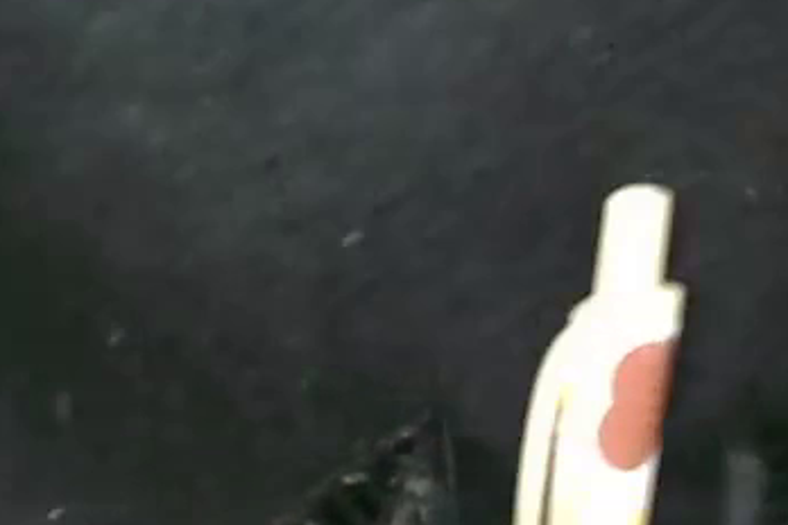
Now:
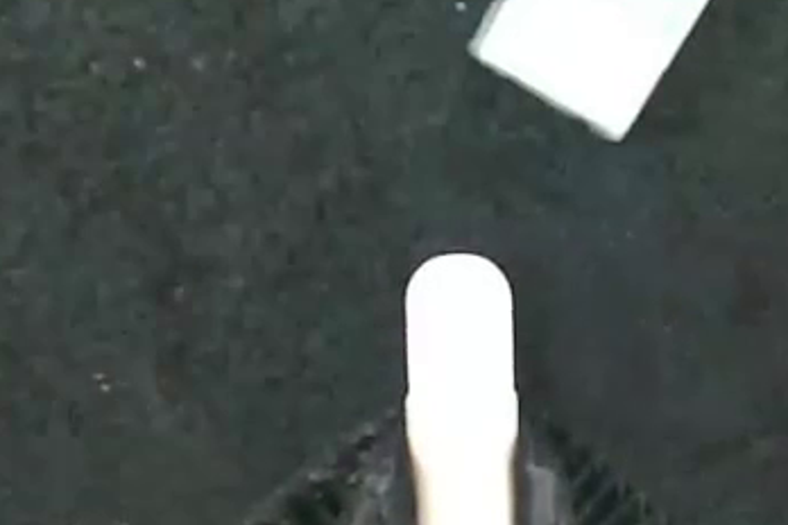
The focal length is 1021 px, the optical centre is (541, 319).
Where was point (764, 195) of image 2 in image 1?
out of view
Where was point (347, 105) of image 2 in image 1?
out of view
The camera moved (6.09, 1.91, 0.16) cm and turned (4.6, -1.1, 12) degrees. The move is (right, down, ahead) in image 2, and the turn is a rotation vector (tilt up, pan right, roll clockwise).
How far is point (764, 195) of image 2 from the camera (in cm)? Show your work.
Match in image 1: out of view, so can't triangulate
Estimated depth ≈ 12.0 cm
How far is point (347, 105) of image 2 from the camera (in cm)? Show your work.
Match in image 1: out of view, so can't triangulate
Estimated depth ≈ 11.5 cm
